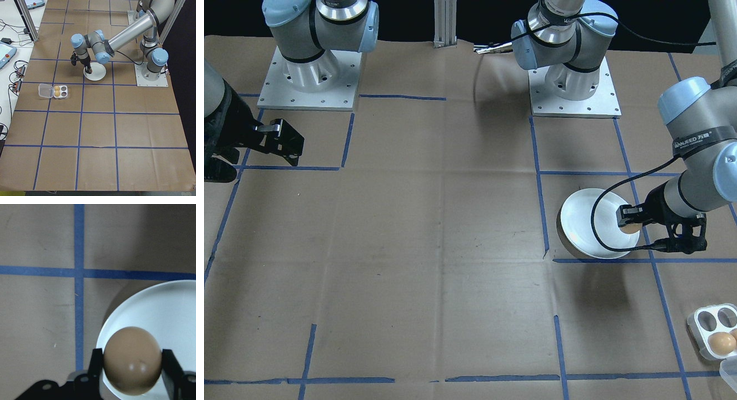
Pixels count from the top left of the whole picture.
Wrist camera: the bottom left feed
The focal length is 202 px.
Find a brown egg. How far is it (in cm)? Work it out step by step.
Position in the image: (132, 359)
Edges: (103, 361), (161, 361)
Apparent size = 161 - 103 = 58 px
Real size ~ 3.8 cm
Distance from the camera = focal length * real size / apparent size = 202 * 3.8 / 58 = 13.2 cm
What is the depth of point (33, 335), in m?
0.244
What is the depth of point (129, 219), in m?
0.194
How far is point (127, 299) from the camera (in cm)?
22.4
